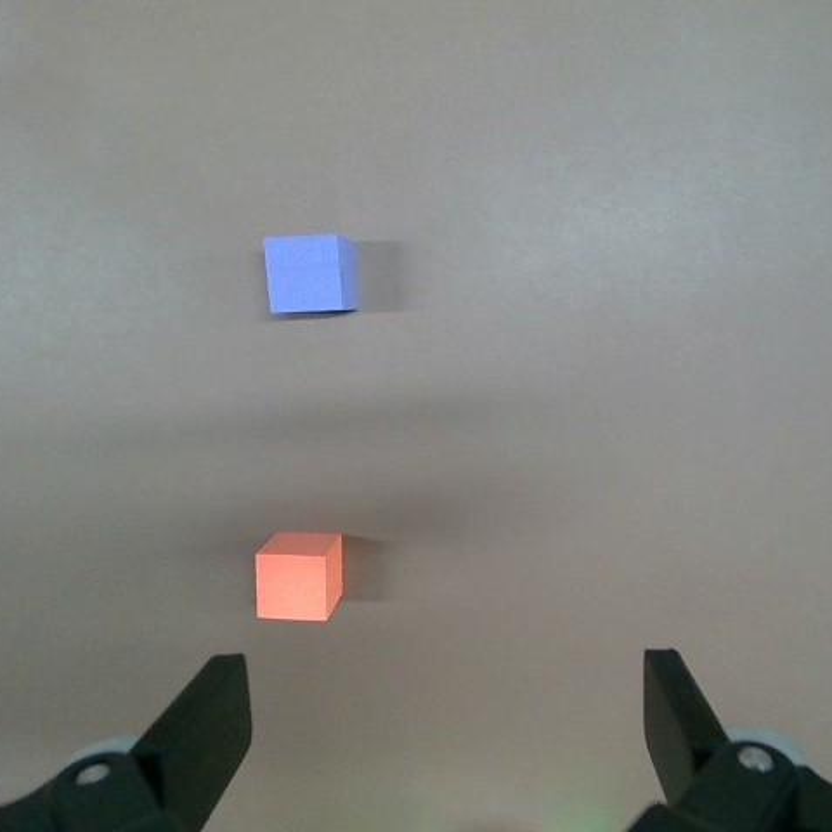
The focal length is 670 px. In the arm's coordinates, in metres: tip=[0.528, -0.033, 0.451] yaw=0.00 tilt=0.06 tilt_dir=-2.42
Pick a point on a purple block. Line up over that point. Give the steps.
Purple block: pixel (311, 276)
Where the gripper would land: (498, 406)
Error right in the image ≈ -0.147 m
Error up in the image ≈ 0.114 m
Image right, in the arm's axes = (cos(yaw), sin(yaw)) = (cos(0.00), sin(0.00)) = (1.000, 0.000)
Image up, in the arm's axes = (-sin(yaw), cos(yaw)) = (0.000, 1.000)
Move = error right × image right + error up × image up = -0.147 × (1.000, 0.000) + 0.114 × (0.000, 1.000) = (-0.147, 0.114) m
New position = tip + move = (0.528, -0.033) + (-0.147, 0.114) = (0.381, 0.081) m
Distance to move = √((-0.147)² + 0.114²) = 0.186 m
Already lined up (within 0.02 m)? 0.186 ≥ 0.02, so no
